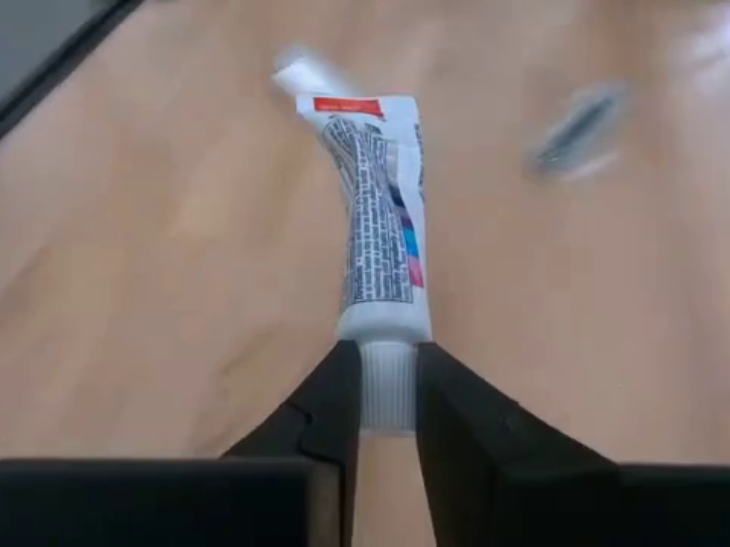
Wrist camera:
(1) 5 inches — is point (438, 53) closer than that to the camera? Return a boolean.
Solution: false
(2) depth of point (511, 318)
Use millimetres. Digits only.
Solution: 191
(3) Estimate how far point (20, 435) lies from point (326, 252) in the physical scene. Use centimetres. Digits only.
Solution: 12.2
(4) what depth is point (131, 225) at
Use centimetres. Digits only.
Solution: 20.4
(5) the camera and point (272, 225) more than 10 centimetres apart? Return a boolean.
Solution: true
